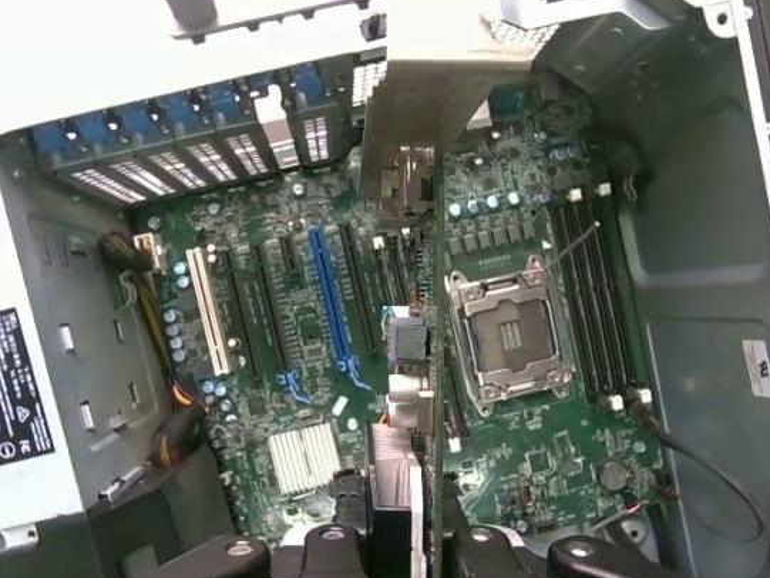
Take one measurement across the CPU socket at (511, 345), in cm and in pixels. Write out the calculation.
Actual span ≈ 8.3 cm
Opposite edges: (497, 277), (522, 394)
Apparent span = √((522 - 497)² + (394 - 277)²) = 120 px
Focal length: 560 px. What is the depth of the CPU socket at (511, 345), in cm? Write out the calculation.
Depth = focal length × actual span / apparent span = 560 × 8.3 / 120 = 38.7 cm
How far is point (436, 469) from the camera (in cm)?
12.3
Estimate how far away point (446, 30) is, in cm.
9.0
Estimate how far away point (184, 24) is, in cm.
38.7
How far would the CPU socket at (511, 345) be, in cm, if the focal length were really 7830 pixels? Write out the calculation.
Depth = focal length × actual span / apparent span = 7830 × 8.3 / 120 = 541.6 cm
